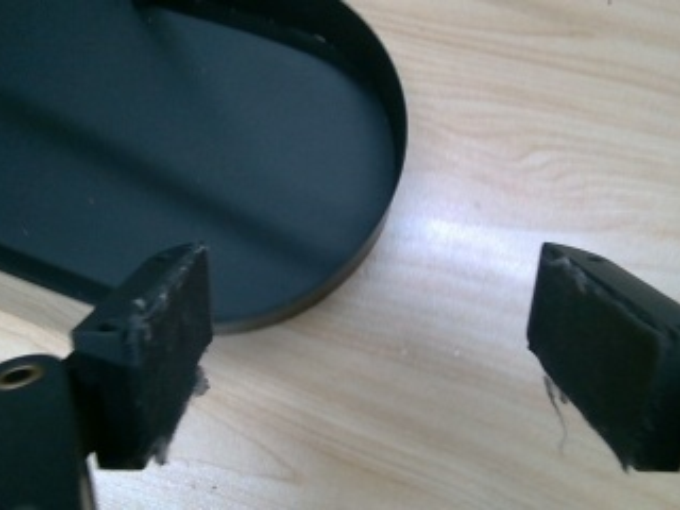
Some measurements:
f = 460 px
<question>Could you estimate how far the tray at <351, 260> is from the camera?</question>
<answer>approximately 0.17 metres</answer>
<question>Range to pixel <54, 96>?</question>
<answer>approximately 0.21 metres</answer>
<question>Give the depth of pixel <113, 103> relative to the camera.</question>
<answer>approximately 0.21 metres</answer>
